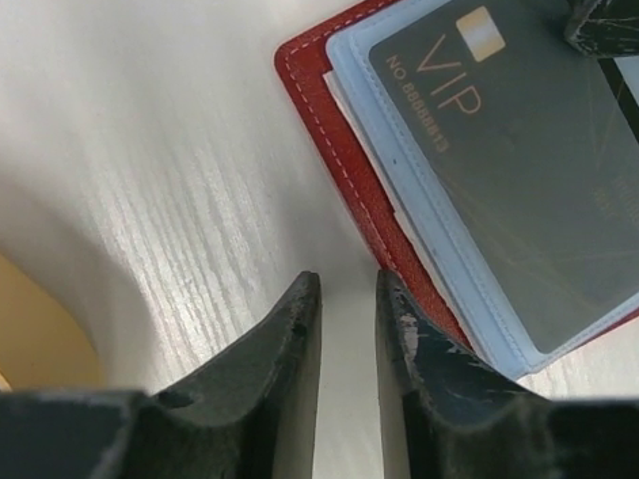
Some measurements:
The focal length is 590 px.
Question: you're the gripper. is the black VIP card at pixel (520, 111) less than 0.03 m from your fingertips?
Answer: no

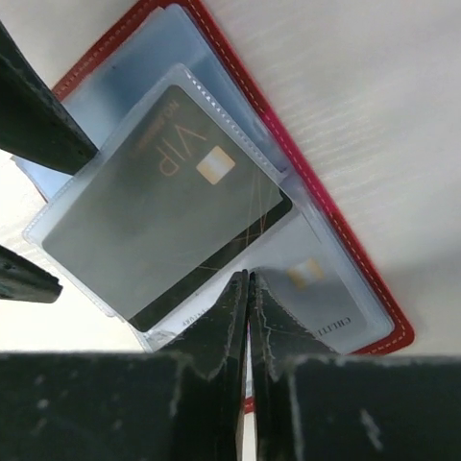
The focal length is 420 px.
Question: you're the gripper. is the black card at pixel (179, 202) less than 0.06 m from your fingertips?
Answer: yes

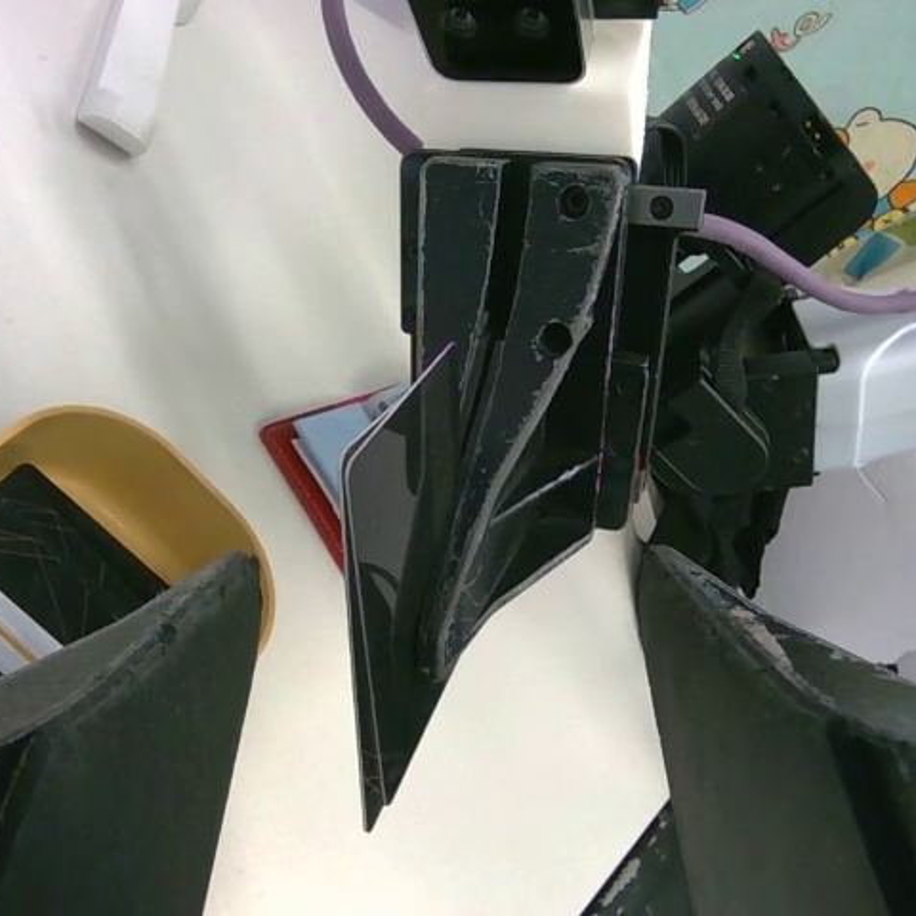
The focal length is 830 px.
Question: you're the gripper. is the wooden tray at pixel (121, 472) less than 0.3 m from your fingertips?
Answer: yes

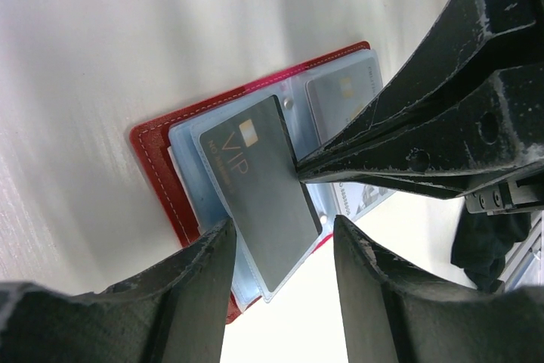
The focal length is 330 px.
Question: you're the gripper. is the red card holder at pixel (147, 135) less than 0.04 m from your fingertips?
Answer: no

